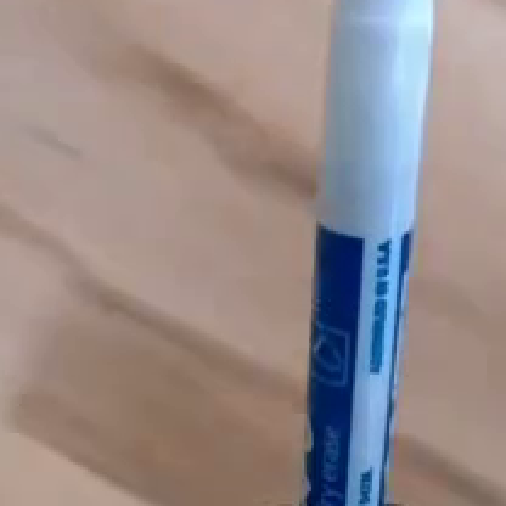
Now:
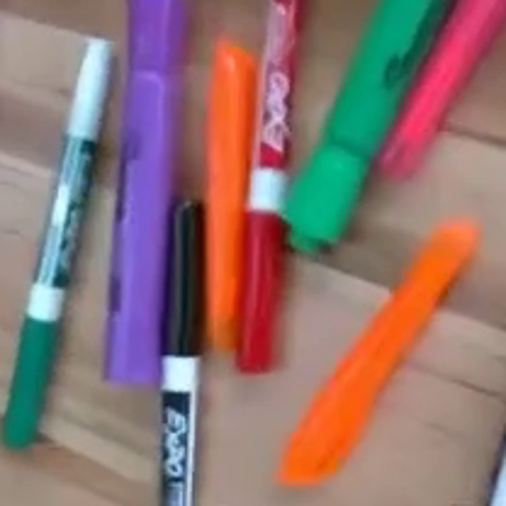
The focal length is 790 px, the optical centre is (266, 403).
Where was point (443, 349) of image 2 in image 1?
out of view
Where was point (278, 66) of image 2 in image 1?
out of view
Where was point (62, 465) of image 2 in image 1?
out of view
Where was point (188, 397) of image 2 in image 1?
out of view
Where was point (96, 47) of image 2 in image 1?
out of view
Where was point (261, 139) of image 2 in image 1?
out of view
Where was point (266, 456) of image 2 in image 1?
out of view
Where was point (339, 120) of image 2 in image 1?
out of view
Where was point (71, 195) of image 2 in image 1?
out of view
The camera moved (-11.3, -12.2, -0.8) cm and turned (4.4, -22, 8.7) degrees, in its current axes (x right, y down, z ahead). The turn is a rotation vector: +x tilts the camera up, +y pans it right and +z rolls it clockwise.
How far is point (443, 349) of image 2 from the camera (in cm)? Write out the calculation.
Match in image 1: out of view, so can't triangulate
Estimated depth ~ 21.7 cm
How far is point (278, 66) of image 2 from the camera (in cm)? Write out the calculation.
Match in image 1: out of view, so can't triangulate
Estimated depth ~ 21.9 cm
